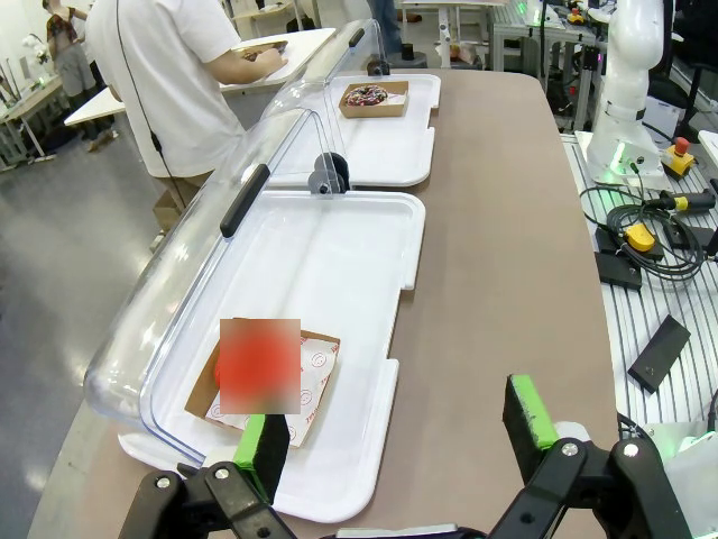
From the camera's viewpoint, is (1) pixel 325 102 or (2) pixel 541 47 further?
(2) pixel 541 47

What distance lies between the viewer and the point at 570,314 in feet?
1.50

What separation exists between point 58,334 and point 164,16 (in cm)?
179.6

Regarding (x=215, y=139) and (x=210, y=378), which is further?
(x=215, y=139)

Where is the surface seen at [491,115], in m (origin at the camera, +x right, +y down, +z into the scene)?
(0.283, -0.339, 0.788)

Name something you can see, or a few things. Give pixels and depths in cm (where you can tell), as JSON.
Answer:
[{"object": "red donut", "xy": [260, 365]}, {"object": "metal bench", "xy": [655, 293], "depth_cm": 61.5}]

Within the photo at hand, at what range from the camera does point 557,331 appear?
44.5 cm

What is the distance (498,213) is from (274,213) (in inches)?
13.75

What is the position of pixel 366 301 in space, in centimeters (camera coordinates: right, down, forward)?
(1.0, 3.3, 50.6)

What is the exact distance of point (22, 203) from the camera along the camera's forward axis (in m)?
2.83

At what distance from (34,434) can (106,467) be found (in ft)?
5.31

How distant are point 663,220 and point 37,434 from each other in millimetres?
2404

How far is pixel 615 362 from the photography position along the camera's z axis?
55.2 centimetres

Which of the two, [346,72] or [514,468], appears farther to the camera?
[346,72]

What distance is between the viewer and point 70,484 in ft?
3.92

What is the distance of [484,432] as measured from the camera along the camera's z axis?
15.01 inches

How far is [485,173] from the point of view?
656 mm

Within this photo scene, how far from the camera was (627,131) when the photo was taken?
755 millimetres
